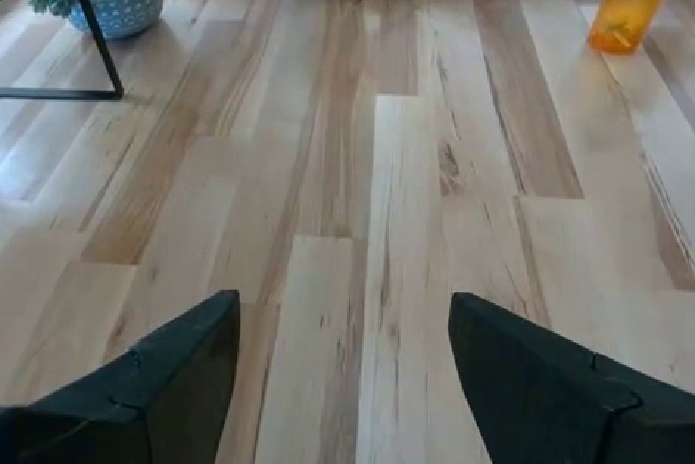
Q: How far back from the lens is the orange bottle located at <620, 6>? Use millimetres.
A: 377mm.
Q: Should the gripper go up or down in the onboard camera view so it's aimed squarely at the orange bottle located at <620, 6>?
A: Up.
Q: Based on this wrist cam shot, is the orange bottle located at <620, 6> left of where the TCP is now? Yes or no?
A: No.
